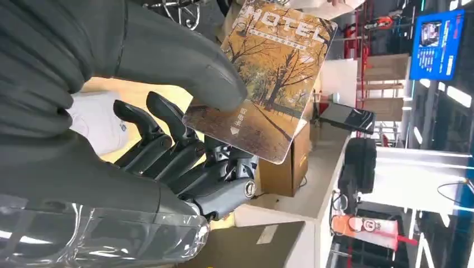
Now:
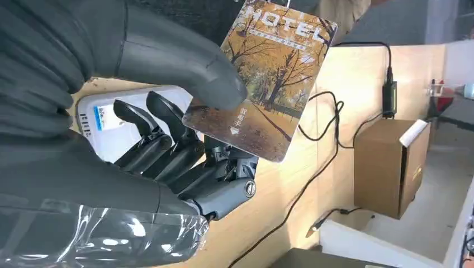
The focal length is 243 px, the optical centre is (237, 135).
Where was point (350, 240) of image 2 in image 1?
[258, 217]
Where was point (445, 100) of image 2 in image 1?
[323, 105]
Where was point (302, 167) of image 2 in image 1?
hidden
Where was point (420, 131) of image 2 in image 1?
[301, 128]
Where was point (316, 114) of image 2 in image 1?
hidden
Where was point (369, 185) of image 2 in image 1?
[271, 173]
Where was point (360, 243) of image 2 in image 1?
[265, 217]
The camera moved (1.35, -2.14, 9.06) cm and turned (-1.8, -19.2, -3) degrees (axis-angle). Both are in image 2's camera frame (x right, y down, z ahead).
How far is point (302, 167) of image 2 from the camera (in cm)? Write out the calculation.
In image 1: hidden, so can't triangulate
Depth ≈ 51.8 cm
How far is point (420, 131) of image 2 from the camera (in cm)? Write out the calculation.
In image 1: (301, 128)
Lens distortion: small
Corrected for the turn = (301, 128) rotated by (1.8, 19.2, 3) degrees = (401, 125)
Parallax in x = 401 − 420 = -19 px
Pixels from centre = 401 − 237 = 164 px
Depth = (focal length × move right − pixels from centre × move ahead) / parallax = (243 × 1.35 − 164 × 9.06) / (-19) = (328.05 − 1485.84) / (-19) = -1157.79 / (-19) = 60.9 cm
